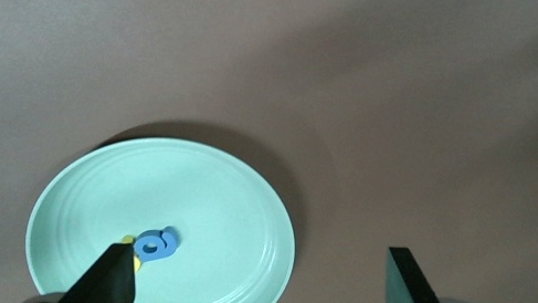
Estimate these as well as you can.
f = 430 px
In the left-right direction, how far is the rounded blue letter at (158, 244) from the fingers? Around 9.3 centimeters to the left.
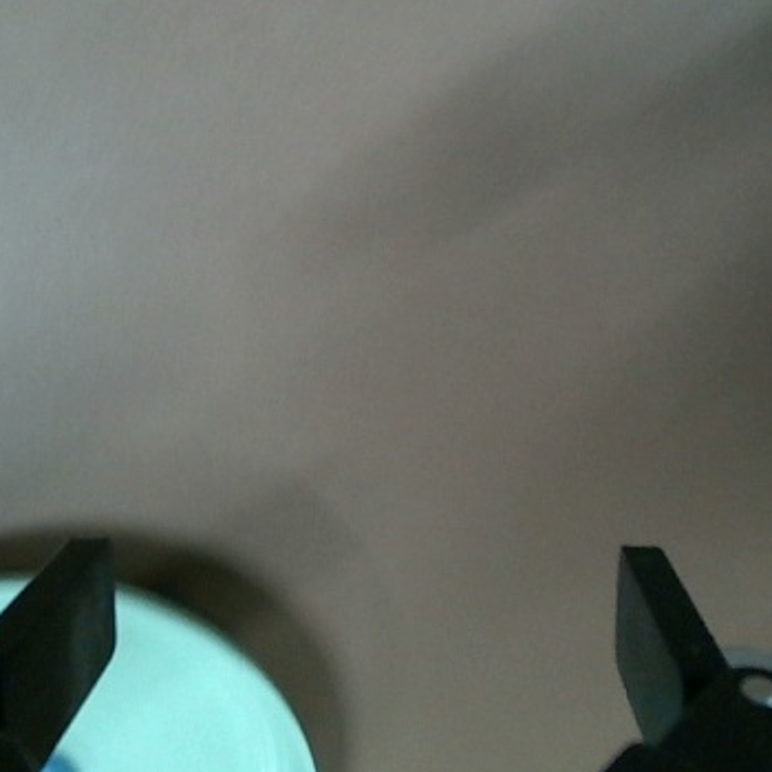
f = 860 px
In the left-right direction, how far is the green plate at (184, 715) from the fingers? Around 7.9 centimeters to the left.
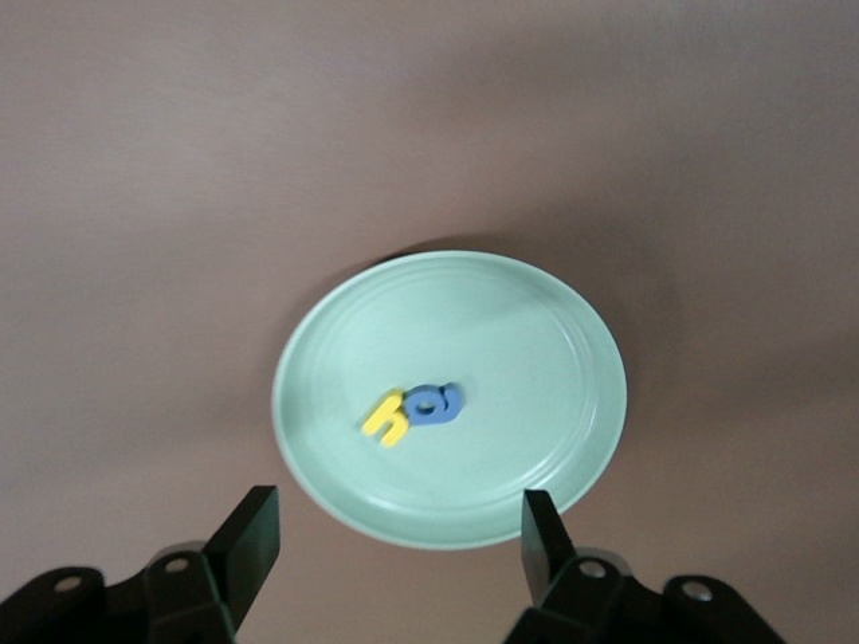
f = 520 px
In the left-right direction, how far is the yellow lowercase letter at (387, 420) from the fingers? Around 1.8 centimeters to the left.
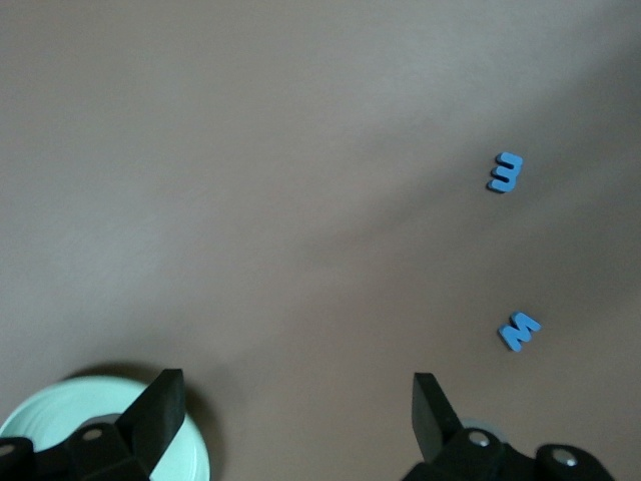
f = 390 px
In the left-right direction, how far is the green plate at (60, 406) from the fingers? Around 24.3 centimeters to the left.
